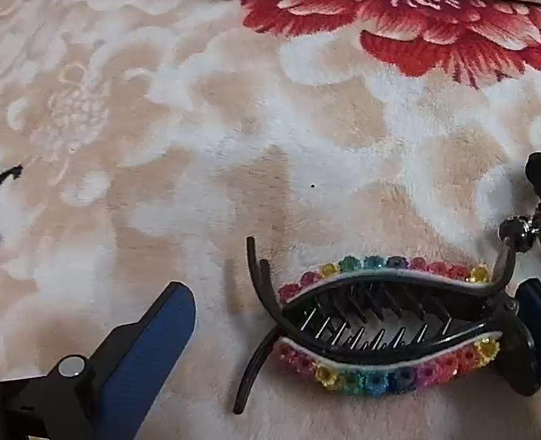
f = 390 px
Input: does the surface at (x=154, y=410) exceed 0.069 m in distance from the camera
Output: Yep.
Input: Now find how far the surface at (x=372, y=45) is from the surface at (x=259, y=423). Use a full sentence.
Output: The real-world distance between the surface at (x=259, y=423) and the surface at (x=372, y=45) is approximately 0.173 m.
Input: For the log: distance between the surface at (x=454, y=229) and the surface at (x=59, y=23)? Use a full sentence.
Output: The straight-line distance between the surface at (x=454, y=229) and the surface at (x=59, y=23) is 0.299 m.
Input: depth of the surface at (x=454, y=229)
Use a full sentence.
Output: The image puts the surface at (x=454, y=229) at a depth of 0.122 m.
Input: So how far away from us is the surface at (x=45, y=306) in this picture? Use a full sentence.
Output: The surface at (x=45, y=306) has a depth from the camera of 0.128 m.
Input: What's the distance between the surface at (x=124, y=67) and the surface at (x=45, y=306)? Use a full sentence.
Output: The distance of the surface at (x=124, y=67) from the surface at (x=45, y=306) is about 0.133 m.
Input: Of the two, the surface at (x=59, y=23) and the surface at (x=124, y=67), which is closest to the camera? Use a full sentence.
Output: In the comparison between the surface at (x=59, y=23) and the surface at (x=124, y=67), the closer to the camera is the surface at (x=124, y=67).
